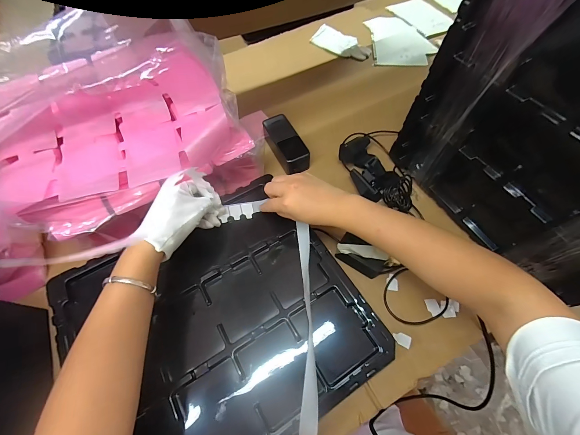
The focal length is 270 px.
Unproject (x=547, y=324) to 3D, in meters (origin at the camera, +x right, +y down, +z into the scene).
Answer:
(0.243, 0.101, 0.250)

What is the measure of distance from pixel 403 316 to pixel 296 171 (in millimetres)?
329

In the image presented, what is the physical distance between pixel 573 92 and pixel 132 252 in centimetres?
53.1

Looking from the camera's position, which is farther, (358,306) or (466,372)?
(466,372)

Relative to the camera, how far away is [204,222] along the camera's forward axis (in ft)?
1.323

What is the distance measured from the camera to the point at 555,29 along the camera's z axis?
286mm

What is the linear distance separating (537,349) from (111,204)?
0.526 meters

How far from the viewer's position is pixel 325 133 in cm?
60.2

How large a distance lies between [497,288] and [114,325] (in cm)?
40.2

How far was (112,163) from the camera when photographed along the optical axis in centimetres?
36.8

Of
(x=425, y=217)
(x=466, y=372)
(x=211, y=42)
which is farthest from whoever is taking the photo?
(x=466, y=372)

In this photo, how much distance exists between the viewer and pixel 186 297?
1.400 feet

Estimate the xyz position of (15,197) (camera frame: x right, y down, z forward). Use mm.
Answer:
(-340, -25, 329)

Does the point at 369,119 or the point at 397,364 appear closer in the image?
the point at 397,364

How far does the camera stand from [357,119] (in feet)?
1.920

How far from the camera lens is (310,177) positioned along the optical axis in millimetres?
393

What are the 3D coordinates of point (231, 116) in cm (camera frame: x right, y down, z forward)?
(-9.1, -15.8, 41.5)

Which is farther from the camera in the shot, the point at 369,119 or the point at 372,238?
the point at 369,119

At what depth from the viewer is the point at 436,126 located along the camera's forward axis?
1.411 feet

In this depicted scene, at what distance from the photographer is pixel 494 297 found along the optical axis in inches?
11.49

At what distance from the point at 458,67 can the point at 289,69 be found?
0.500m

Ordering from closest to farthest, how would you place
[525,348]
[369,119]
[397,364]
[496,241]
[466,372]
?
[525,348], [397,364], [496,241], [369,119], [466,372]

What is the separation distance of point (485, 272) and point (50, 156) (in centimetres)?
57.7
